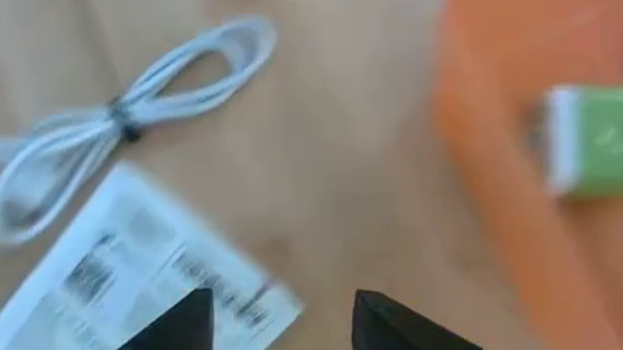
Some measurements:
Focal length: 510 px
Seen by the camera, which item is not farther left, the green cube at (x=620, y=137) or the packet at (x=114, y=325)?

The green cube

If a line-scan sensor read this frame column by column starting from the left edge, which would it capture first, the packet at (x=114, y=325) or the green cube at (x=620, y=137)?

The packet

